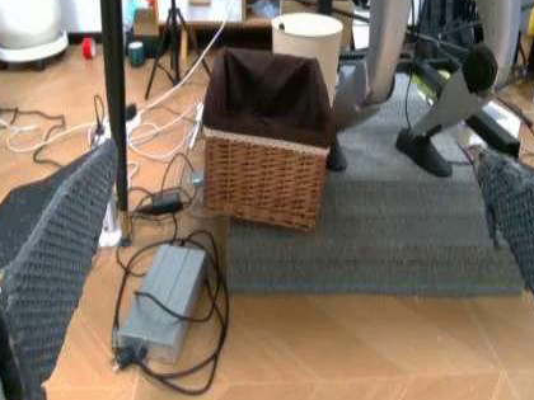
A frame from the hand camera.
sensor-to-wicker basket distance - 963mm
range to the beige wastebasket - 1303mm
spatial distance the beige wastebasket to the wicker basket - 449mm
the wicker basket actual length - 292mm
